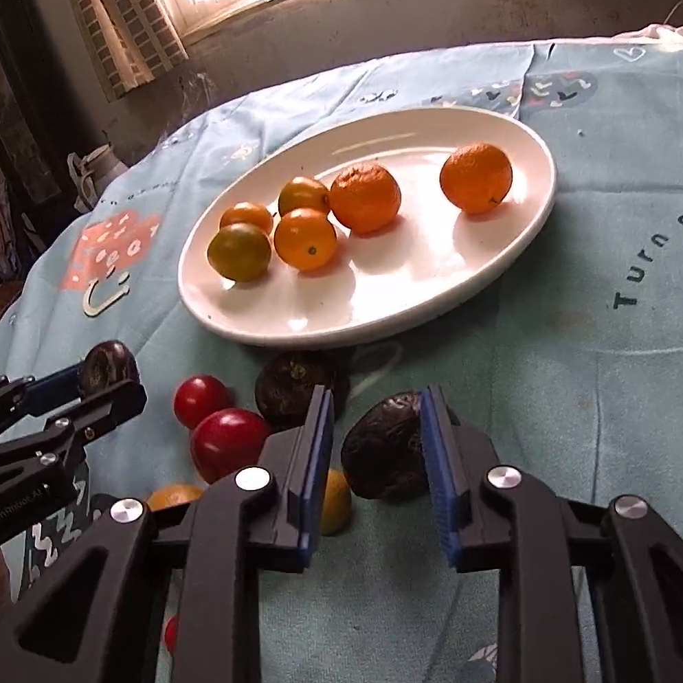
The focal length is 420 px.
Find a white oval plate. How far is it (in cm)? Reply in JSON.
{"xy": [390, 282], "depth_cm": 23.4}
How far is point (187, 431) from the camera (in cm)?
20.6
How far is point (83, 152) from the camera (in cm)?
129.5
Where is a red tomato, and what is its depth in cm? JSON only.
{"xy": [226, 443], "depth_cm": 15.9}
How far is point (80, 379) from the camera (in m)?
0.18
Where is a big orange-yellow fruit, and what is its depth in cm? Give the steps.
Location: (474, 179)
Endpoints: (453, 153), (502, 201)
Size in pixels = √((502 - 453)² + (201 - 153)²) = 69 px
True size ≈ 4.0 cm
Distance from the camera = focal length × true size / size in pixels = 420 × 4.0 / 69 = 24.3 cm
